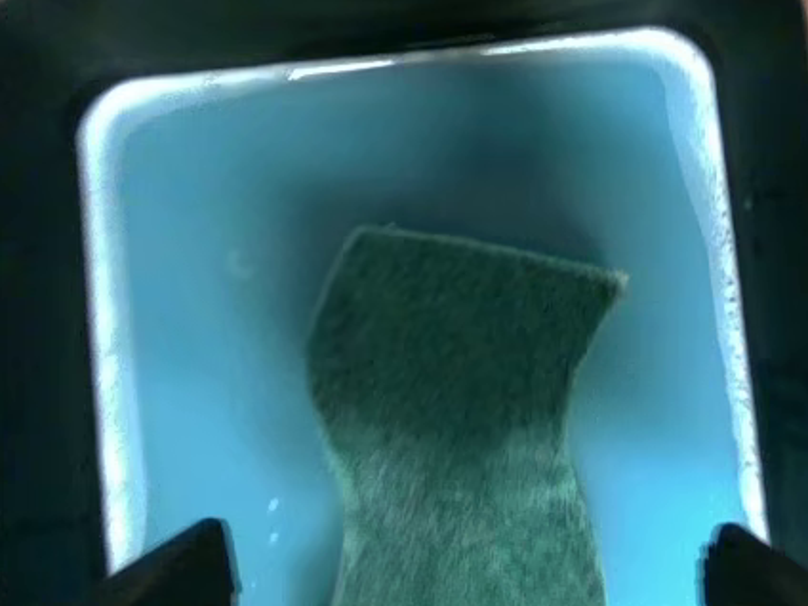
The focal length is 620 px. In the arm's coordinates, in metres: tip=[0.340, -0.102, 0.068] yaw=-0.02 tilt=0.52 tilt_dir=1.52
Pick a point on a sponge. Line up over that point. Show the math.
Sponge: pixel (456, 431)
Where the gripper would land: (459, 479)
Offset right in the picture: about -0.001 m
Offset up in the picture: about 0.013 m
Picture right, in the arm's axes = (cos(yaw), sin(yaw)) = (cos(-0.02), sin(-0.02)) = (1.000, -0.020)
Picture up, in the arm's axes = (-sin(yaw), cos(yaw)) = (0.020, 1.000)
Move = offset right * picture right + offset up * picture up = -0.001 * (1.000, -0.020) + 0.013 * (0.020, 1.000) = (-0.001, 0.013) m
Goal = tip + move = (0.340, -0.102) + (-0.001, 0.013) = (0.339, -0.089) m
Distance to move = sqrt((-0.001)^2 + 0.013^2) = 0.013 m
Lined up before the move (within 0.02 m)? 0.013 < 0.02, so yes
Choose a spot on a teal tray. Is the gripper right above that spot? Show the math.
Teal tray: pixel (181, 336)
Where the gripper would land: (459, 479)
Offset right in the picture: about -0.079 m
Offset up in the picture: about 0.038 m
Picture right, in the arm's axes = (cos(yaw), sin(yaw)) = (cos(-0.02), sin(-0.02)) = (1.000, -0.020)
Picture up, in the arm's axes = (-sin(yaw), cos(yaw)) = (0.020, 1.000)
Move = offset right * picture right + offset up * picture up = -0.079 * (1.000, -0.020) + 0.038 * (0.020, 1.000) = (-0.078, 0.040) m
Goal = tip + move = (0.340, -0.102) + (-0.078, 0.040) = (0.262, -0.062) m
Distance to move = sqrt((-0.078)^2 + 0.040^2) = 0.088 m
Lined up (within 0.02 m)? 0.088 >= 0.02, so no
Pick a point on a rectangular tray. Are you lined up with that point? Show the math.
Rectangular tray: pixel (199, 279)
Where the gripper would land: (459, 479)
Offset right in the picture: about -0.074 m
Offset up in the picture: about 0.055 m
Picture right, in the arm's axes = (cos(yaw), sin(yaw)) = (cos(-0.02), sin(-0.02)) = (1.000, -0.020)
Picture up, in the arm's axes = (-sin(yaw), cos(yaw)) = (0.020, 1.000)
Move = offset right * picture right + offset up * picture up = -0.074 * (1.000, -0.020) + 0.055 * (0.020, 1.000) = (-0.073, 0.056) m
Goal = tip + move = (0.340, -0.102) + (-0.073, 0.056) = (0.267, -0.046) m
Distance to move = sqrt((-0.073)^2 + 0.056^2) = 0.092 m
Lined up (within 0.02 m)? 0.092 >= 0.02, so no
